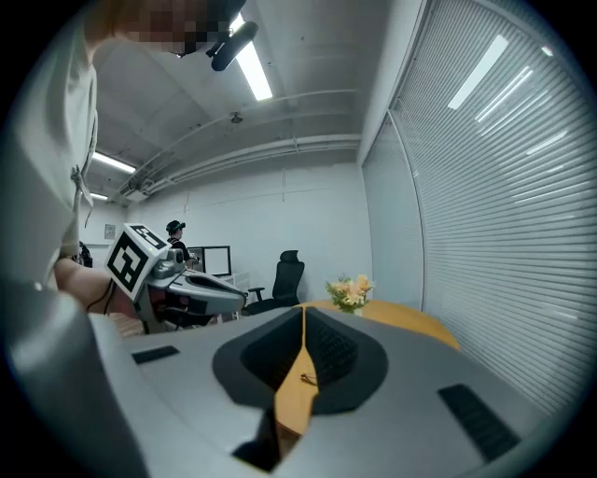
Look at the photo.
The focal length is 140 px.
Assess if the surface at (x=341, y=181) is at a larger distance from the camera than the surface at (x=373, y=164). Return a boolean. true
What depth does the camera see the surface at (x=208, y=127) at in m? Digits only. 2.09
distance the surface at (x=342, y=358) and the surface at (x=208, y=127)
Give it in m. Digits only. 3.63
Depth to the surface at (x=373, y=162), please. Give it in m. Digits only. 1.59
Estimate depth: the surface at (x=359, y=286). Give it in m. Digits only. 0.51
How far are the surface at (x=341, y=181) and the surface at (x=393, y=187) from each other in m? Digits only. 1.26
How far from the camera would you say the surface at (x=393, y=187) is in m? Digits only. 1.20
does the surface at (x=342, y=358) sit further than 0.11 m away from the lens
Return a boolean. false
